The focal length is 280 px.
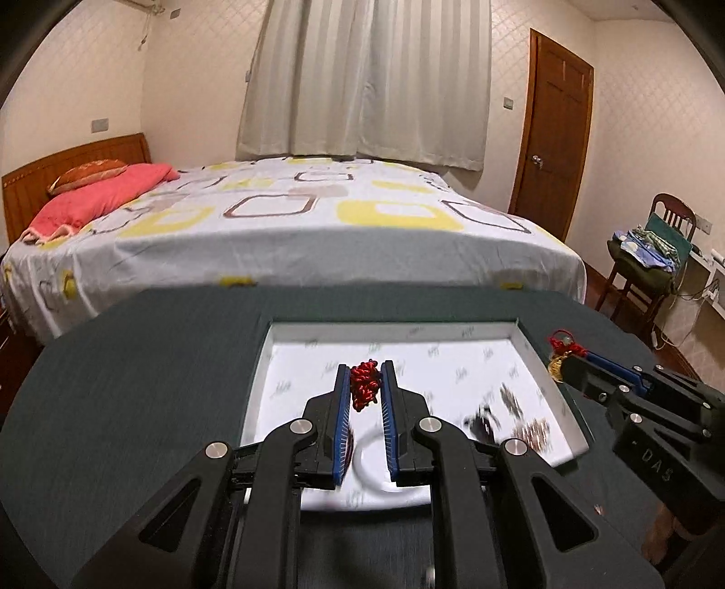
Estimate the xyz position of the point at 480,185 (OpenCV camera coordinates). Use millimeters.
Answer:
(864, -893, 1839)

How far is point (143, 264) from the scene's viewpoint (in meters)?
0.447

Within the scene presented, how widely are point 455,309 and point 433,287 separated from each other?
0.077m

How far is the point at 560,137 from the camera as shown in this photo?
158.4cm

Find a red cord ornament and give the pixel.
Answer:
[364, 385]

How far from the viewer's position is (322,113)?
4.639 feet

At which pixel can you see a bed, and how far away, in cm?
(295, 227), 48.4 cm

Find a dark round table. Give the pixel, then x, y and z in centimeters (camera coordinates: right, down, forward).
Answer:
(136, 363), at (-30.5, 8.0, 27.0)

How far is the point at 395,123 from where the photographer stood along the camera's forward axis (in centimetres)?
148.9

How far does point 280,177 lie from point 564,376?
1.120 m

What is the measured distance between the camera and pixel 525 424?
241 mm

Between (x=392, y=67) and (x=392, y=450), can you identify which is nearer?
(x=392, y=450)

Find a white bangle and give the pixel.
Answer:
(369, 467)

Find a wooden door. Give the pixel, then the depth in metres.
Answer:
(555, 145), 1.628 metres

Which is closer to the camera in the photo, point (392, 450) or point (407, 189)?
point (392, 450)

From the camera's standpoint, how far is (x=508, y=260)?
53.1cm

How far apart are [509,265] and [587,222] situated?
2.300 meters

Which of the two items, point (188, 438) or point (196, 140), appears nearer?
point (188, 438)

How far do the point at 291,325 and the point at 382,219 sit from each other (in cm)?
30.5

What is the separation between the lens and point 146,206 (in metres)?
0.702

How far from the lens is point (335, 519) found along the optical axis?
16.6 cm

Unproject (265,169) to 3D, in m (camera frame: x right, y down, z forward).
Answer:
(-0.487, -0.649, 1.176)
